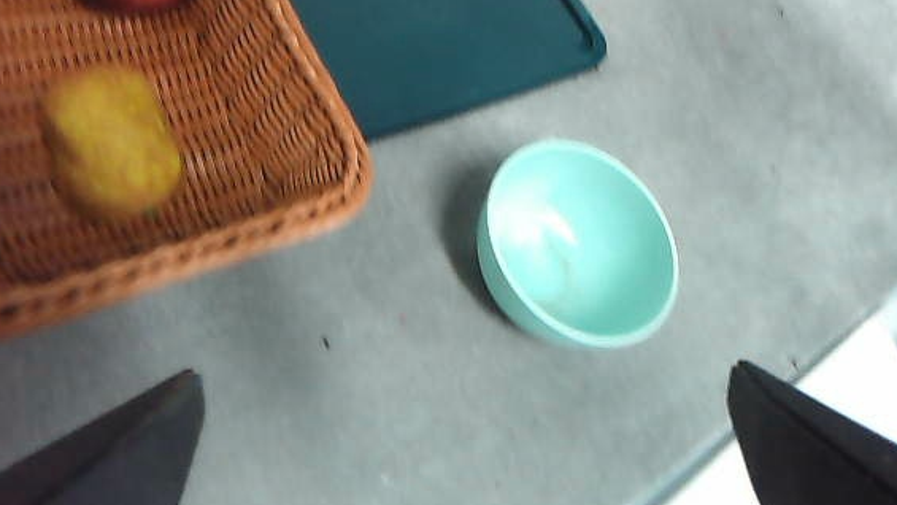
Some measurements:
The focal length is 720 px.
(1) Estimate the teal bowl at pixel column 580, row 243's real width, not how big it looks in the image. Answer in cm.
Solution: ~12.0 cm
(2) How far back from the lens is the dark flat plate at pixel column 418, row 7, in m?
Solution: ~0.494 m
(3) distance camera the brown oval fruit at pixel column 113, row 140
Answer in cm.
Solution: ~30.8 cm
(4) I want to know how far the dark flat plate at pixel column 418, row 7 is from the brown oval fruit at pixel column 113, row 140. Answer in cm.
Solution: ~24.5 cm
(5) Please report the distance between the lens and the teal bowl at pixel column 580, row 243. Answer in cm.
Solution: ~45.9 cm
